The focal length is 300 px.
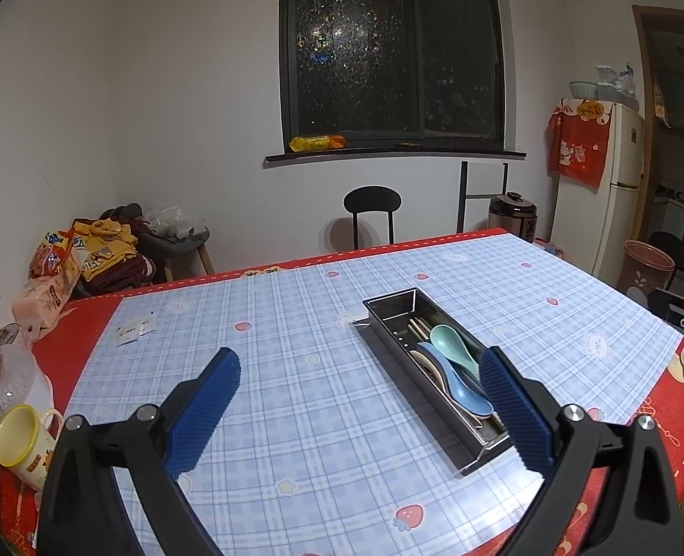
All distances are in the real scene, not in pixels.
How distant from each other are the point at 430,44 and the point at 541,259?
1420mm

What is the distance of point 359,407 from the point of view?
1.066ft

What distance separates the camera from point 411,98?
4.538 ft

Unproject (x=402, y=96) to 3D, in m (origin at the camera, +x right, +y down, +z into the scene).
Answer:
(0.315, -0.968, 1.368)

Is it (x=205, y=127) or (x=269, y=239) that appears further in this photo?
(x=269, y=239)

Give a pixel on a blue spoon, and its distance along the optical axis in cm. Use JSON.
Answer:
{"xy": [457, 383], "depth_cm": 31.4}

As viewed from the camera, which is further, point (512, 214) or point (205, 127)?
point (512, 214)

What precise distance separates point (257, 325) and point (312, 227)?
3.290ft

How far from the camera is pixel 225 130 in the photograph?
3.683 ft

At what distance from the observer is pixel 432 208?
157.1cm

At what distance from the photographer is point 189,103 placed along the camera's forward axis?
40.04 inches

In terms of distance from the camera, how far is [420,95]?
138.4cm

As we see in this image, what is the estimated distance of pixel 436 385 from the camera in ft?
0.96

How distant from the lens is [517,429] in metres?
0.07

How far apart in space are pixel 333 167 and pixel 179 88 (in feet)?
2.72

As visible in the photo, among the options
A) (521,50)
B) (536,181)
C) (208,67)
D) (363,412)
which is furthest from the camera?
(536,181)

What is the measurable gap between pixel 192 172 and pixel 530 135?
6.587ft

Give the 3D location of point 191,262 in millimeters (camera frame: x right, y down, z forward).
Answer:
(-665, -63, 1204)
